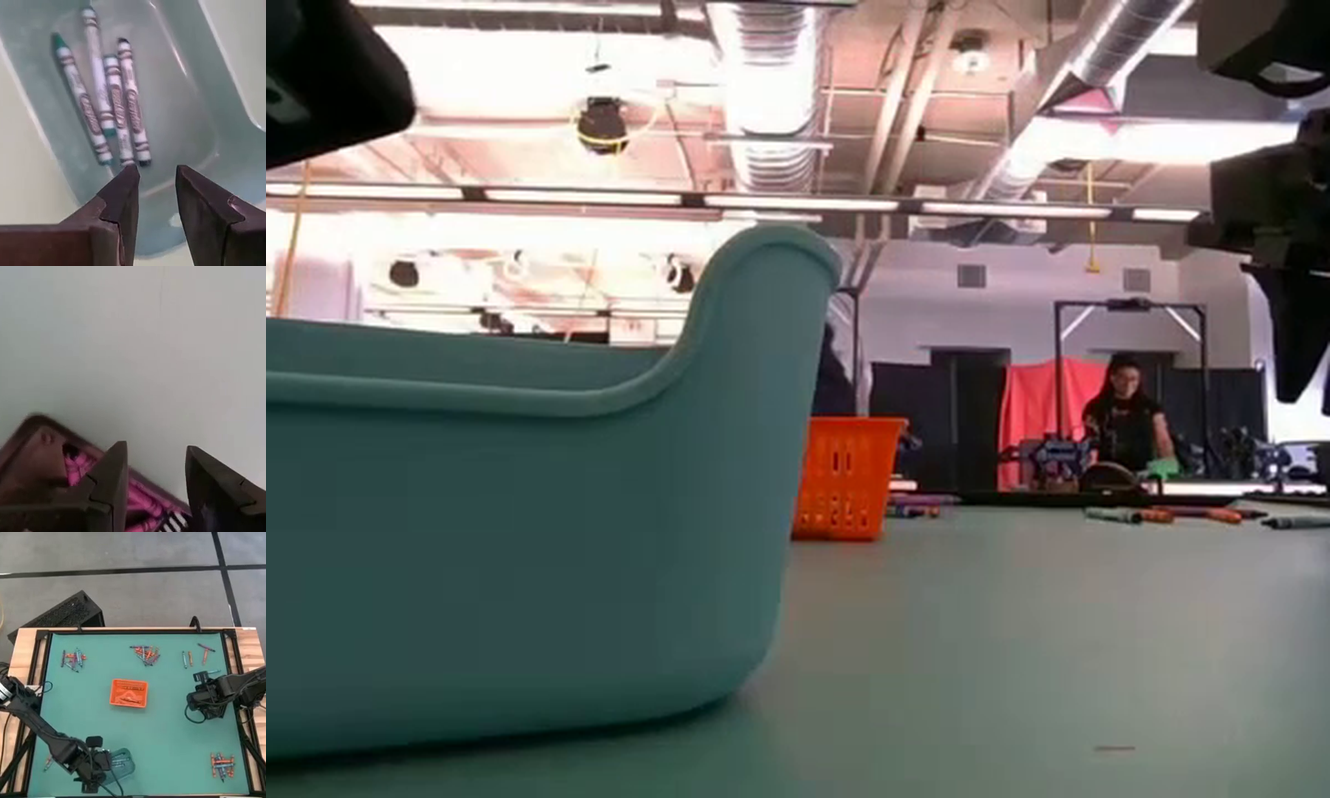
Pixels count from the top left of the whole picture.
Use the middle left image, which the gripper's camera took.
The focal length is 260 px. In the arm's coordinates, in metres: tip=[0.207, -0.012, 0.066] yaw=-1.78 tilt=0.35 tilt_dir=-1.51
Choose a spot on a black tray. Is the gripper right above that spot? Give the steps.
Black tray: at (26, 467)
Spot straight below the gripper: (110, 412)
Gap right in the picture ≈ -0.057 m
Gap up in the picture ≈ -0.030 m
Picture right, in the arm's axes = (cos(yaw), sin(yaw)) = (cos(-1.78), sin(-1.78)) = (-0.208, -0.978)
Picture up, in the arm's axes = (-sin(yaw), cos(yaw)) = (0.978, -0.208)
Move = gap right · picture right + gap up · picture up = -0.057 · (-0.208, -0.978) + (-0.030) · (0.978, -0.208) = (-0.017, 0.062) m
Target = tip + move = (0.207, -0.012) + (-0.017, 0.062) = (0.190, 0.050) m
Distance to move = √((-0.017)² + 0.062²) = 0.064 m
Lined up (within 0.02 m)? 0.064 ≥ 0.02, so no
